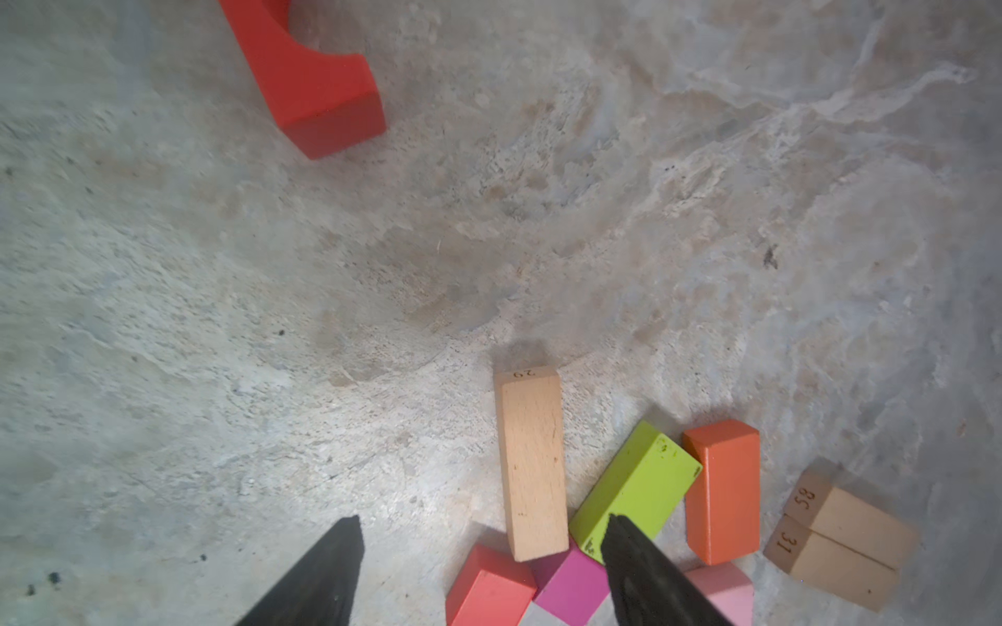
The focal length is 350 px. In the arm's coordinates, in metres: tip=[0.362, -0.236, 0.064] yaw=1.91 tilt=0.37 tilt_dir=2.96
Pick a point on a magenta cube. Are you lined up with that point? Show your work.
Magenta cube: pixel (572, 581)
Spot straight below the gripper: (453, 438)
Offset right in the image ≈ 0.051 m
Offset up in the image ≈ -0.060 m
Image right, in the arm's axes = (cos(yaw), sin(yaw)) = (cos(1.91), sin(1.91)) = (-0.333, 0.943)
Image up, in the arm's axes = (-sin(yaw), cos(yaw)) = (-0.943, -0.333)
Move = offset right × image right + offset up × image up = 0.051 × (-0.333, 0.943) + (-0.060) × (-0.943, -0.333) = (0.040, 0.068) m
Target = tip + move = (0.362, -0.236) + (0.040, 0.068) = (0.402, -0.168) m
Length of the move = √(0.040² + 0.068²) = 0.079 m
Lined up (within 0.02 m)? 0.079 ≥ 0.02, so no
